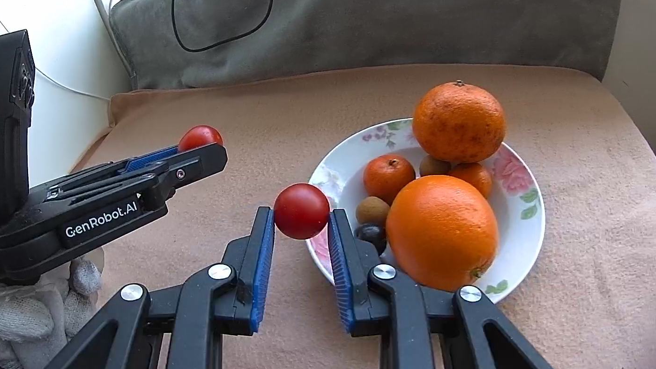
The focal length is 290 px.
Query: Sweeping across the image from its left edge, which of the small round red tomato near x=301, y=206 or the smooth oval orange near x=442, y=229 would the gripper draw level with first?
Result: the small round red tomato
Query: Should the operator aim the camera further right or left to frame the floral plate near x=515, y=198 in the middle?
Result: right
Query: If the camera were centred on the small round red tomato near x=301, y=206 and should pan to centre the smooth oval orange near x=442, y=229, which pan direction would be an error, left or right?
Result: left
